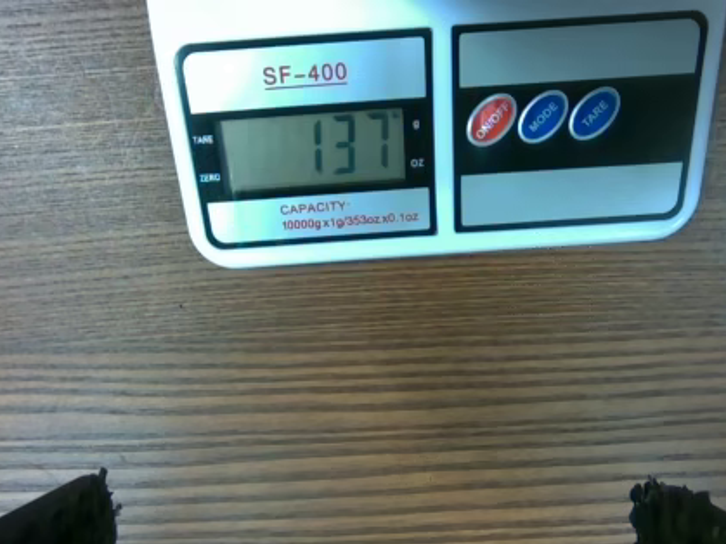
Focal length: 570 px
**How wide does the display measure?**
Approx. 1.9 centimetres.

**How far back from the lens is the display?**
Approx. 15.7 centimetres.

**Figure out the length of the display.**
Approx. 5.1 centimetres.

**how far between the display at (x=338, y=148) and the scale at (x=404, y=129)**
Approx. 1.9 centimetres.

